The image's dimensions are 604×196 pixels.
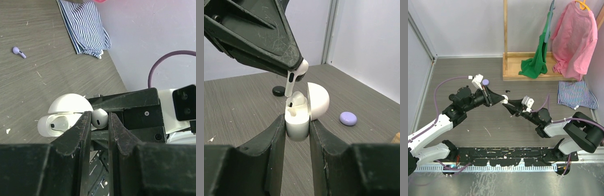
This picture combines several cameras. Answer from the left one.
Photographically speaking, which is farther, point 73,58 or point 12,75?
point 73,58

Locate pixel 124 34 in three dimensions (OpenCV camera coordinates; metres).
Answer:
(0.112, -0.270, 0.731)

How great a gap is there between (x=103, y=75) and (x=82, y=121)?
0.53 m

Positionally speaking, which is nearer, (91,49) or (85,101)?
(85,101)

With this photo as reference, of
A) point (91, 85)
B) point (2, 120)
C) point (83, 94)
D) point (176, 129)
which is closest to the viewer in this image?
point (176, 129)

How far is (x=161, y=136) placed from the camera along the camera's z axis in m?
0.20

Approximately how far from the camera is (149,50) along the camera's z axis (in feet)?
2.32

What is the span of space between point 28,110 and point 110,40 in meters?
0.53

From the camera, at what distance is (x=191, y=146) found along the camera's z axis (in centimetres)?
3.5

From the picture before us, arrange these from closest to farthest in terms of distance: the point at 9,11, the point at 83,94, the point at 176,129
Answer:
the point at 176,129, the point at 9,11, the point at 83,94

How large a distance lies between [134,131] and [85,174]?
0.13 m

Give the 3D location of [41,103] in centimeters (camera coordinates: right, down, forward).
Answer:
(-13.1, 1.2, 40.2)

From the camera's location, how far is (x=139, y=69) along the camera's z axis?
762 mm

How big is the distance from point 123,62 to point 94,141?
607 millimetres

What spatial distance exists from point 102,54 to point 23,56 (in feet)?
1.06

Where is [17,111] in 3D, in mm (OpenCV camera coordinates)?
(-164, 26, 355)

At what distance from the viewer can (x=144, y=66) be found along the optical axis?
2.449ft

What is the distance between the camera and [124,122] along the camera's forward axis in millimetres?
231

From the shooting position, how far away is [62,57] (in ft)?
1.64

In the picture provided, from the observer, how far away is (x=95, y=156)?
1.606ft

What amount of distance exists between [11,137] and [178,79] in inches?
25.01

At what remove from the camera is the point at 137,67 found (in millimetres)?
764

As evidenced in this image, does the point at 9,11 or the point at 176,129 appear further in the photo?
the point at 9,11
